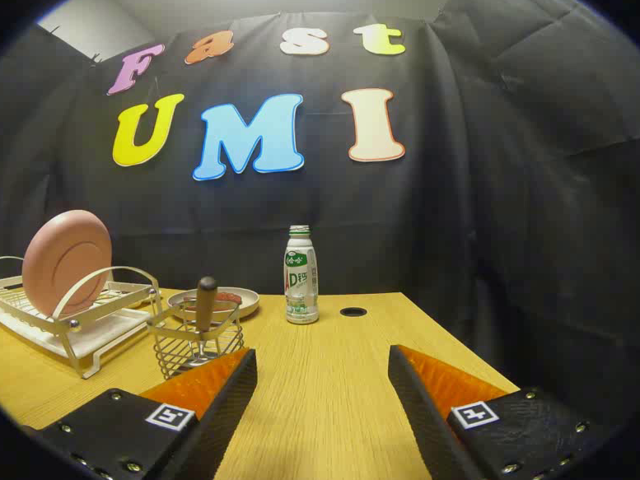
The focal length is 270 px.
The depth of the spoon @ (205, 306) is 6.6 in.
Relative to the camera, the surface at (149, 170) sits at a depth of 29.0 in.
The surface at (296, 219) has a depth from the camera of 28.4 in.
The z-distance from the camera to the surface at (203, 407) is 3.0 in.
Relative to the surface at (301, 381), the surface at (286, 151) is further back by 18.5 in.
